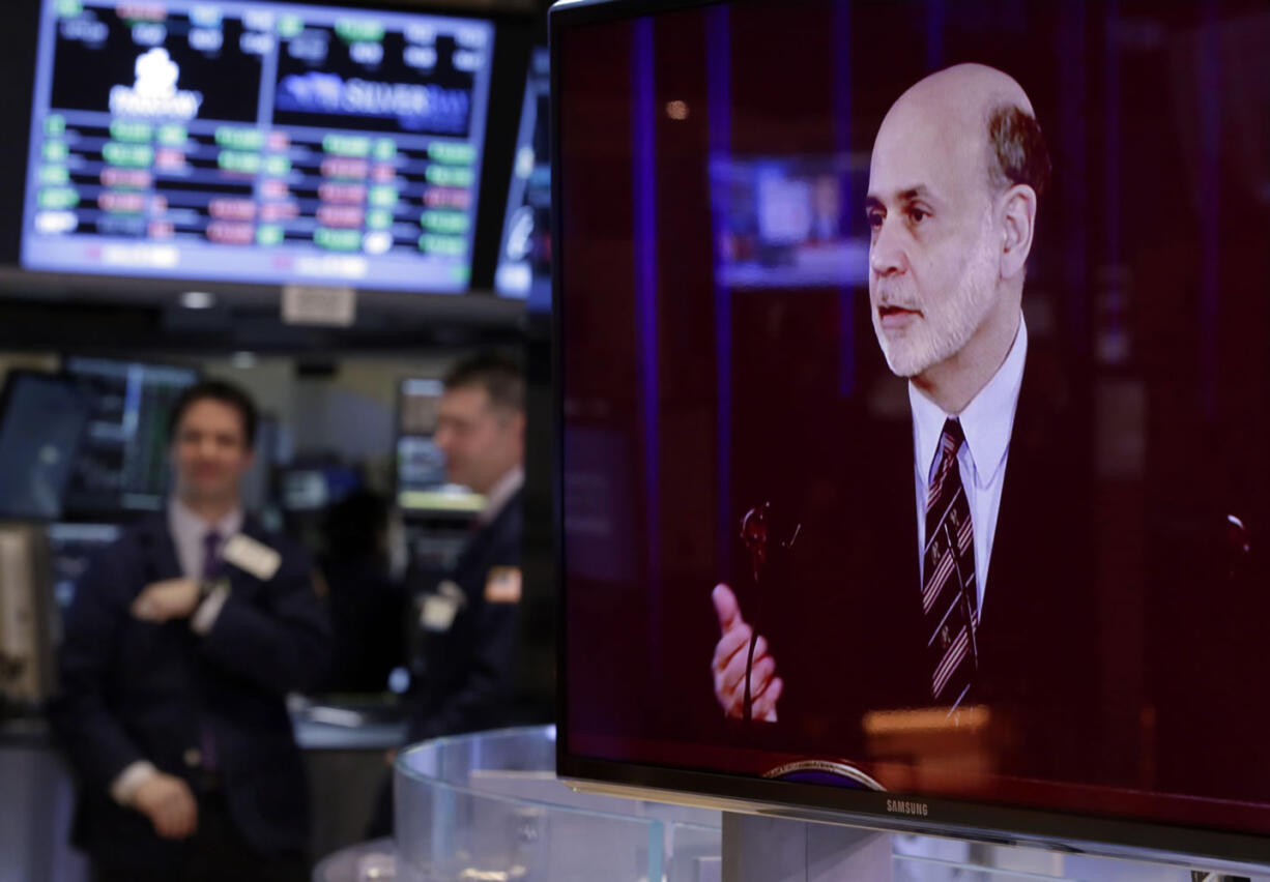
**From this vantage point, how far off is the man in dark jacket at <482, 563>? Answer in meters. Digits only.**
4.437

